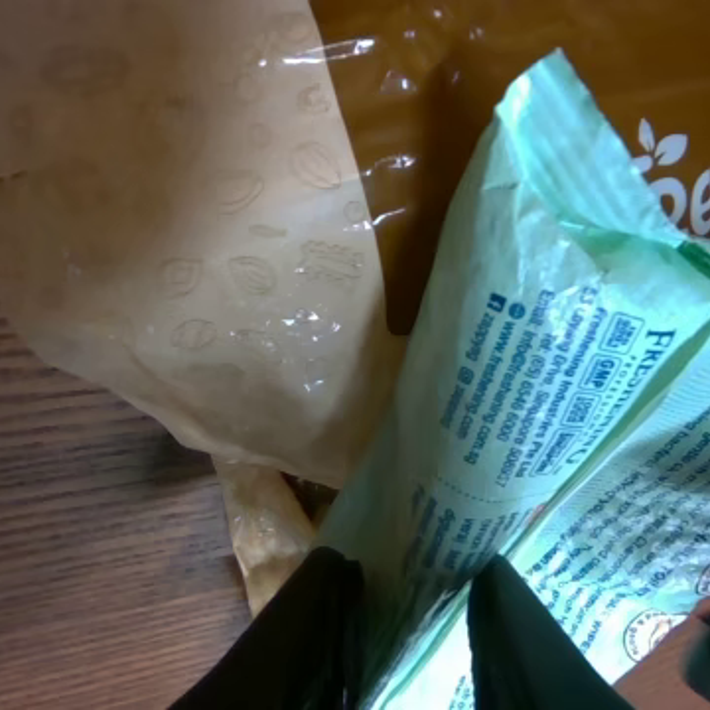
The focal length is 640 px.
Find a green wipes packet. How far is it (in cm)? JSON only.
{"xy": [645, 377], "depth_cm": 7.4}
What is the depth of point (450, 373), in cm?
7.2
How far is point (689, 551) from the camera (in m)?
0.097
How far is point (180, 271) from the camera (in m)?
0.071
